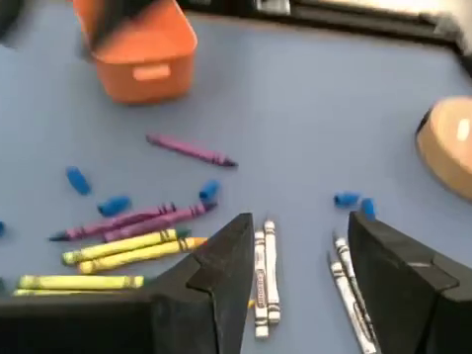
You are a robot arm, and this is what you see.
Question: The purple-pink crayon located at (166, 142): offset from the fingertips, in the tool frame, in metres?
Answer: 0.112 to the left, 0.022 down, 0.204 forward

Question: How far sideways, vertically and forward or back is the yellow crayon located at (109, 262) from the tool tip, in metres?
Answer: 0.128 to the left, 0.083 down, 0.098 forward

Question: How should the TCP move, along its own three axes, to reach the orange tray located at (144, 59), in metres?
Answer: 0.128 to the left, 0.053 up, 0.216 forward

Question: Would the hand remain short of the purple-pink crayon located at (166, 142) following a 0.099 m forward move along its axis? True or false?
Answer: true

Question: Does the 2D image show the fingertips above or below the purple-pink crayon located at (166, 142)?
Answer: below

